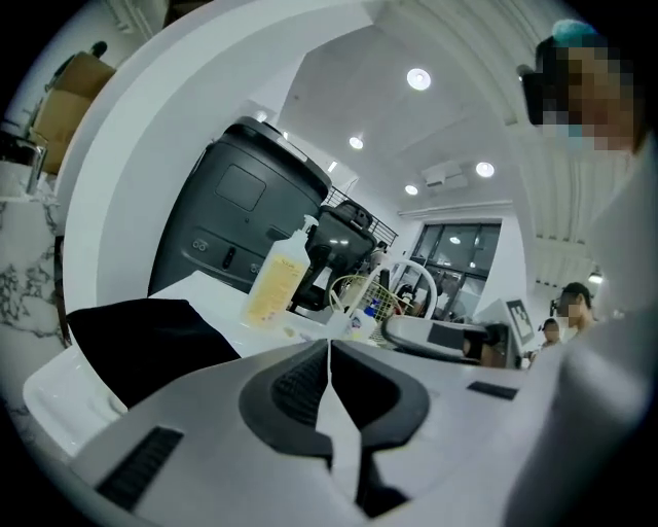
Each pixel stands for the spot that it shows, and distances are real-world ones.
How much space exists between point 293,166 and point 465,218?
6576 mm

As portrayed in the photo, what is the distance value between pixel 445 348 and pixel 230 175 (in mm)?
698

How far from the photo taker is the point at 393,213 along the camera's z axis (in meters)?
7.020

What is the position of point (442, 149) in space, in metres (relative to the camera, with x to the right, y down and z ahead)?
(3.807, -3.799, 3.794)

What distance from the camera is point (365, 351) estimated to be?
0.293ft

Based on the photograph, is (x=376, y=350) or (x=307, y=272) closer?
(x=376, y=350)

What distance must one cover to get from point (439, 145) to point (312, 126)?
177.21 inches

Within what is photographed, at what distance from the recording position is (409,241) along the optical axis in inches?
261.55

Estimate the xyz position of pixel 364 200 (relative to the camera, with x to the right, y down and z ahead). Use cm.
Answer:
(162.7, -287.5, 668.5)

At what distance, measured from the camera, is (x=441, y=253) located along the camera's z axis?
5132 millimetres

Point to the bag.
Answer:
(143,346)

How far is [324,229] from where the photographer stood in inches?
42.14

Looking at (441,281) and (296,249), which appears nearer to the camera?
(296,249)

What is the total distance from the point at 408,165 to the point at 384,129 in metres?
1.805

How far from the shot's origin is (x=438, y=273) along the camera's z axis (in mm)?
4813

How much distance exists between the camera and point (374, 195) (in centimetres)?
665.1

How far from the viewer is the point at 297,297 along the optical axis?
1077 mm

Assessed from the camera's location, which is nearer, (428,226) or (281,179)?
(281,179)
